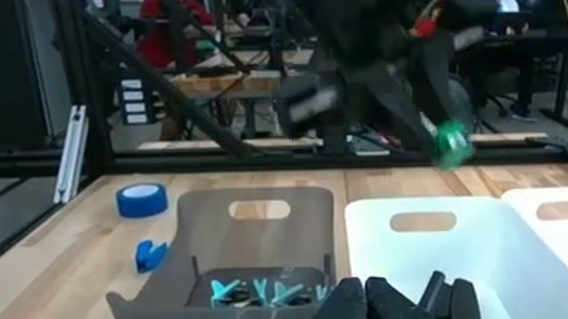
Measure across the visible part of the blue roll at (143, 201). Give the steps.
True span ≈ 6.0 cm
Edges: (117, 201), (167, 201)
Span in the image = 167 - 117 = 50 px
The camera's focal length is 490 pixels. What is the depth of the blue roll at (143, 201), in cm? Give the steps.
Distance = focal length × true span / span in the image = 490 × 6.0 / 50 = 58.8 cm
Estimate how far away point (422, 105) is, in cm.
33.4
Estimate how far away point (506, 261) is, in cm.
40.1
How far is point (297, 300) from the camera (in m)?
0.405
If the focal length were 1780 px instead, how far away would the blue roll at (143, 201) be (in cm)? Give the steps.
Distance = focal length × true span / span in the image = 1780 × 6.0 / 50 = 213.6 cm
